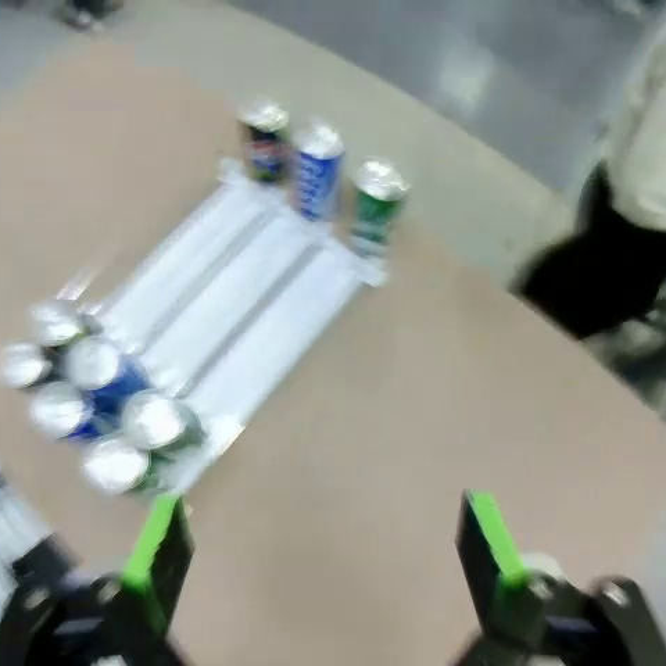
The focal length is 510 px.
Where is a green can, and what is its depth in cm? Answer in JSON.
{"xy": [382, 188], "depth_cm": 49.4}
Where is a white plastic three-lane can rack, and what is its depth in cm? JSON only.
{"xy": [218, 312], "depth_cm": 57.7}
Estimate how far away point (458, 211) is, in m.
1.698
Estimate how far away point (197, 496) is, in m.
0.521
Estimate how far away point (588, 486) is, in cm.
53.9
